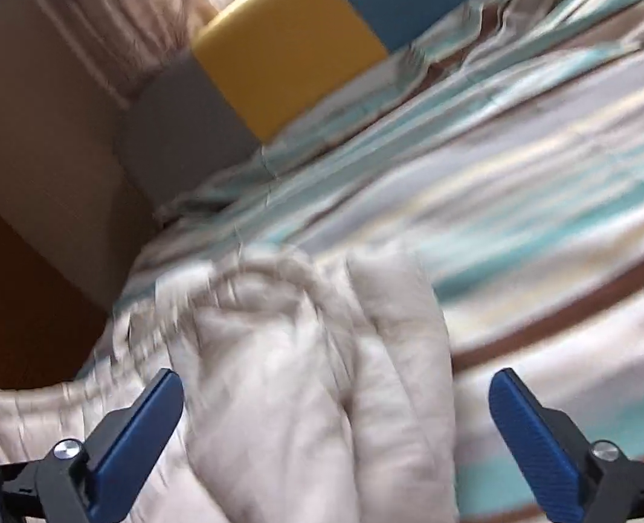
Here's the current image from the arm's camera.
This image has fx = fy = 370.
Estimate how far from the lens the point at (202, 250) is.
A: 74.5 centimeters
B: 43.5 centimeters
C: 127.6 centimeters
Answer: A
The point at (46, 146) — depth?
A: 64.0 centimeters
B: 35.2 centimeters
C: 19.4 centimeters
D: 116.3 centimeters
Answer: D
What is the true 3D distance from the point at (48, 113) to the point at (450, 93)?
A: 71.4 centimeters
B: 100.8 centimeters
C: 142.3 centimeters
D: 201.0 centimeters
Answer: C
So is the point at (404, 234) further from the camera than 60 centimeters, would you say?
A: No
B: Yes
Answer: A
Please determine how far apart the point at (392, 230) and the point at (404, 234) are.
Answer: 1.4 centimeters
Estimate the true distance between the point at (405, 31) and the point at (46, 146).
A: 66.7 centimeters
B: 138.7 centimeters
Answer: B
I want the one farther from the camera, the point at (405, 31) or the point at (392, 230).
A: the point at (405, 31)
B: the point at (392, 230)
Answer: A
